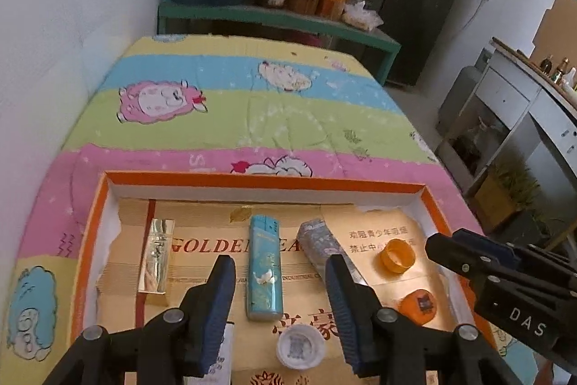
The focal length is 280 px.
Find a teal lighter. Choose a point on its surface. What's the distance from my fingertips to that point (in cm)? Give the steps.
Where the fingertips would meet: pixel (281, 262), depth ≈ 13.1 cm
Teal lighter: pixel (264, 296), depth ≈ 16.9 cm
Forward = object depth − fingertip depth = 16.9 − 13.1 = 3.8 cm
Right of the fingertips ≈ -1.1 cm
Down from the fingertips ≈ 3.3 cm
Total distance = √(forward² + right² + down²) = √(3.8² + (-1.1)² + 3.3²) = 5.2 cm
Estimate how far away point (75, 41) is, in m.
0.236
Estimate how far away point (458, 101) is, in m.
1.369
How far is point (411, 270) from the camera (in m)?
0.222
